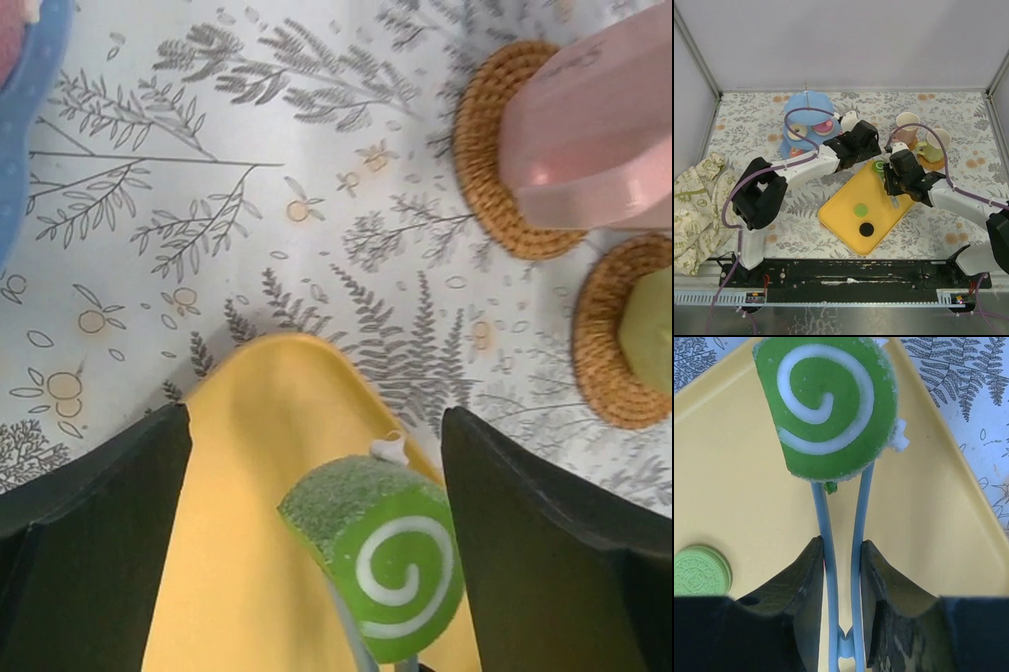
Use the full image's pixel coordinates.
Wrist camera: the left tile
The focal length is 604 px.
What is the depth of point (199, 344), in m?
0.227
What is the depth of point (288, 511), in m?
0.195
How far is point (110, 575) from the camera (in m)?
0.097
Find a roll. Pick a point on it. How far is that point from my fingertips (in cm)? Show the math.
Where the fingertips would meet: pixel (315, 419), depth ≈ 14.9 cm
Roll: pixel (387, 555), depth ≈ 17.5 cm
Ahead = object depth − fingertip depth = 17.5 − 14.9 = 2.6 cm
Right of the fingertips ≈ 2.0 cm
Down from the fingertips ≈ 4.3 cm
Distance = √(ahead² + right² + down²) = √(2.6² + 2.0² + 4.3²) = 5.4 cm
